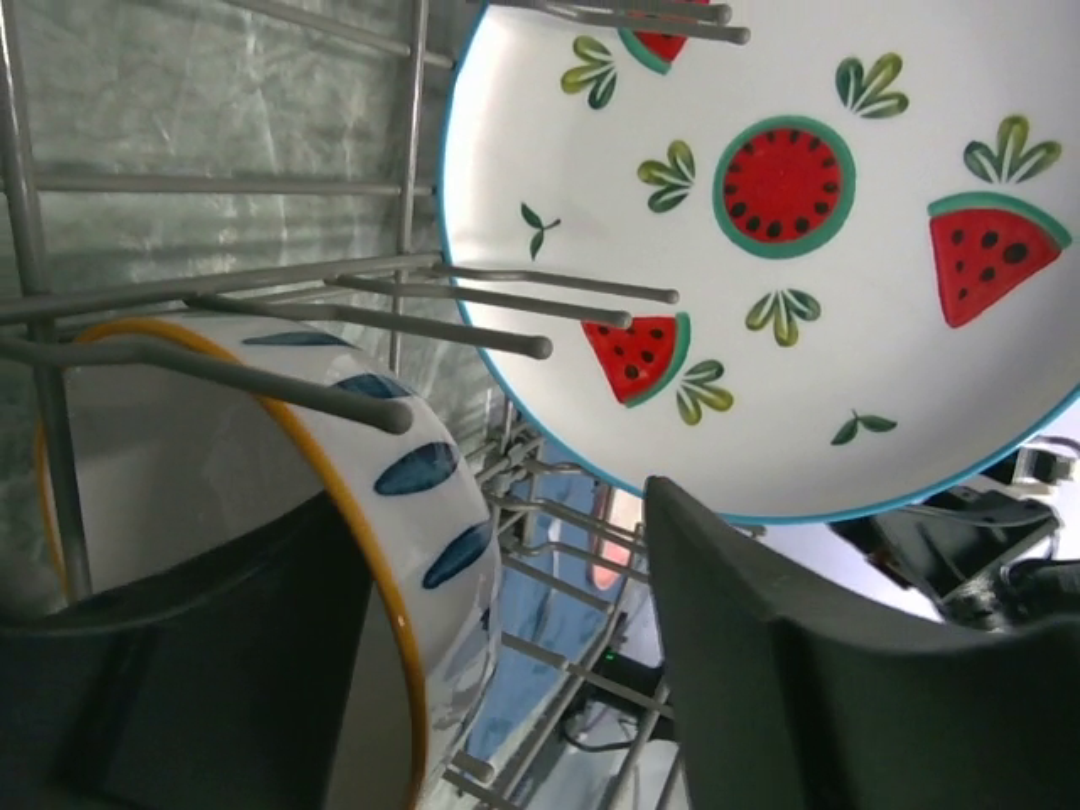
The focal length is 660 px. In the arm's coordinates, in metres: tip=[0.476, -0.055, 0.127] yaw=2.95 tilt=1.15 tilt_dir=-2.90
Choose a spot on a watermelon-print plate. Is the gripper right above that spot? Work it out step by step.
Watermelon-print plate: pixel (849, 184)
Going straight down, the gripper lands at: (179, 387)
Offset right in the picture ≈ 0.117 m
Offset up in the picture ≈ 0.054 m
Picture right, in the arm's axes = (cos(yaw), sin(yaw)) = (cos(2.95), sin(2.95)) = (-0.982, 0.190)
Picture up, in the arm's axes = (-sin(yaw), cos(yaw)) = (-0.190, -0.982)
Move = offset right * picture right + offset up * picture up = 0.117 * (-0.982, 0.190) + 0.054 * (-0.190, -0.982) = (-0.125, -0.031) m
Goal = tip + move = (0.476, -0.055) + (-0.125, -0.031) = (0.351, -0.086) m
Length of the move = sqrt((-0.125)^2 + (-0.031)^2) = 0.129 m
Lined up (within 0.02 m)? 0.129 >= 0.02, so no
